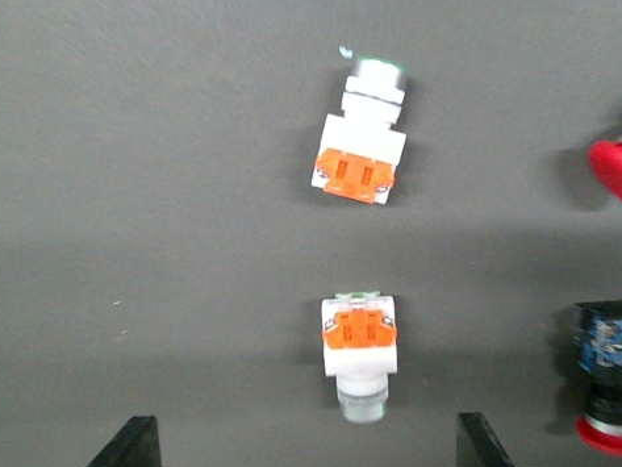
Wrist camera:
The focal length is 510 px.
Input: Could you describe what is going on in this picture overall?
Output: Two white push-button style parts with orange covers lie on a plain grey surface. At the right edge are a red rounded object and a black and blue part with a red end, both cut off by the frame. Two dark gripper fingers poke in from the bottom edge.
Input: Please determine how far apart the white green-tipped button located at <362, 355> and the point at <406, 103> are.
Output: Around 128 millimetres
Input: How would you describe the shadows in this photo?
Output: Soft and diffuse
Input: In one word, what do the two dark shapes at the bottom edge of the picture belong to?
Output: Gripper
